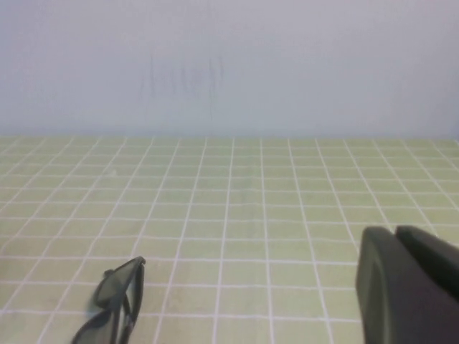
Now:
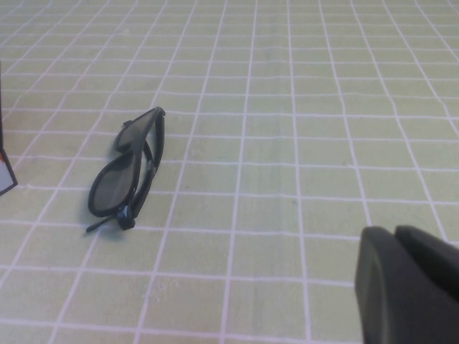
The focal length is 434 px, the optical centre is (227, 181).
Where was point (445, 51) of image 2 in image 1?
[403, 194]
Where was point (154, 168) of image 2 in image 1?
[132, 323]
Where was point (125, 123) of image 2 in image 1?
[106, 272]
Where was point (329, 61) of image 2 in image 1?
[299, 205]
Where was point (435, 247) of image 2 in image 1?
on the gripper
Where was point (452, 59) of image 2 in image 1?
[410, 203]
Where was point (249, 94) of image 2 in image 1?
[226, 239]
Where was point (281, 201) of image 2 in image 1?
out of view
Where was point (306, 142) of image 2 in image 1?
[279, 292]
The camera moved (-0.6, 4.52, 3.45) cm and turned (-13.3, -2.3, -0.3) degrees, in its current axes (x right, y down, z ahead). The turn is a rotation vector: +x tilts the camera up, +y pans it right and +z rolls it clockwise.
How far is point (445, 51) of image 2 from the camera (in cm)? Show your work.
Match in image 1: (403, 194)
Lens distortion: small
Corrected for the turn = (403, 194) rotated by (13.3, 2.3, 0.3) degrees = (428, 92)
Disparity in y = 92 - 51 = 41 px
Pixels from centre = 92 - 181 = -89 px
Depth = (focal length * move down - pixels from centre * move ahead) / disparity = (434 * 4.52 - (-89) * 3.45) / 41 = (1961.68 - (-307.05)) / 41 = 2268.73 / 41 = 55.3 cm
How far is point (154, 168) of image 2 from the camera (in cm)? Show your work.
Match in image 1: (132, 323)
Lens distortion: small
Corrected for the turn = (132, 323) rotated by (13.3, 2.3, 0.3) degrees = (154, 216)
Disparity in y = 216 - 168 = 48 px
Pixels from centre = 216 - 181 = 35 px
Depth = (focal length * move down - pixels from centre * move ahead) / disparity = (434 * 4.52 - 35 * 3.45) / 48 = (1961.68 - 120.75) / 48 = 1840.93 / 48 = 38.4 cm
